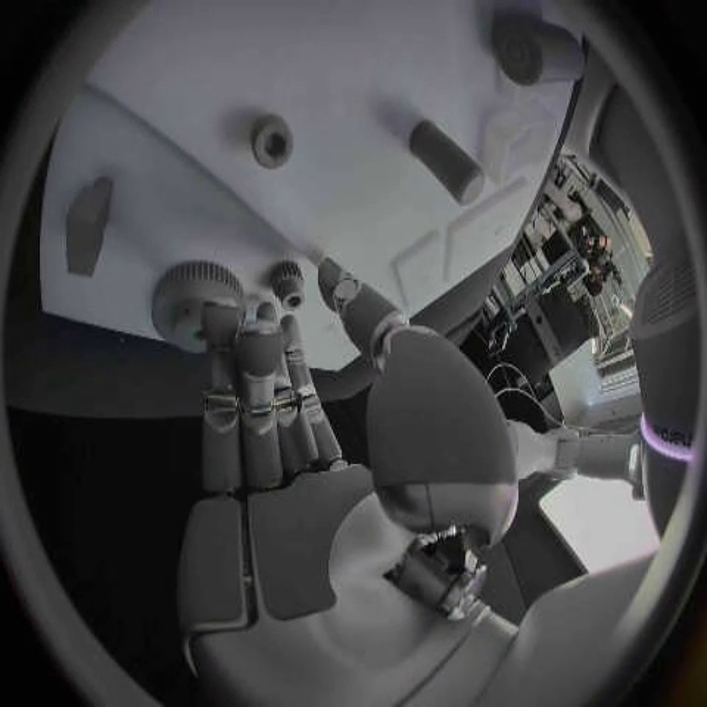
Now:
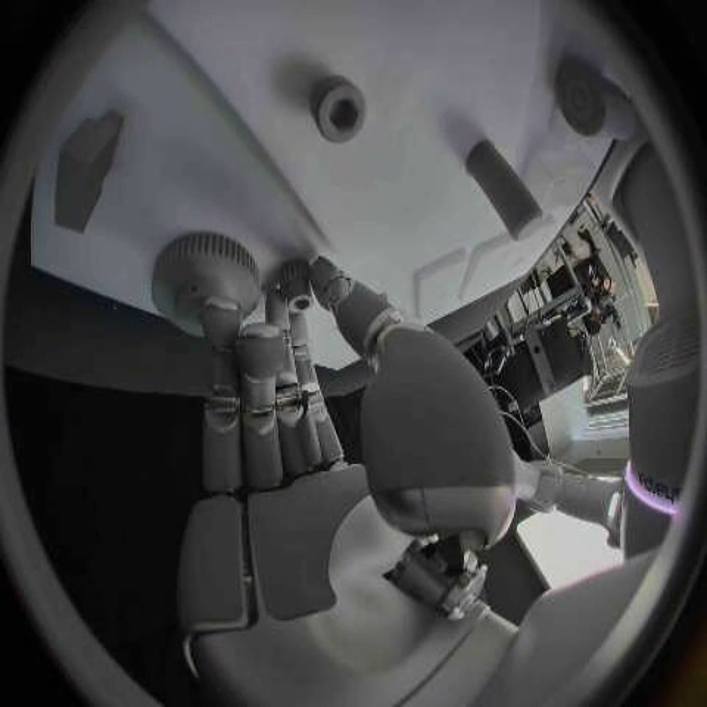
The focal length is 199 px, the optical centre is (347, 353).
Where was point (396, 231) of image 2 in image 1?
[362, 227]
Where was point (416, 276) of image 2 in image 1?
[394, 264]
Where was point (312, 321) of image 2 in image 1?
[305, 324]
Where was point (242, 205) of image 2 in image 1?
[219, 233]
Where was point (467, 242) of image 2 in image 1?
[438, 222]
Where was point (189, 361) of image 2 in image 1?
[193, 381]
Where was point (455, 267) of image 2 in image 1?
[432, 249]
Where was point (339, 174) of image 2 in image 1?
[294, 189]
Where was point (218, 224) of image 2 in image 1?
[202, 252]
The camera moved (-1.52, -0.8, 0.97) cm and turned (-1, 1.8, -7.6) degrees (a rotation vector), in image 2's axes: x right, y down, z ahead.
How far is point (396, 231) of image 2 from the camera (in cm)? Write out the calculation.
Same point in image 1: (362, 227)
Lens distortion: too large to triangulate
Depth by eye ≈ 11.0 cm
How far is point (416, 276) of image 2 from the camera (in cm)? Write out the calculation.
Same point in image 1: (394, 264)
Lens distortion: too large to triangulate
Depth by eye ≈ 16.9 cm
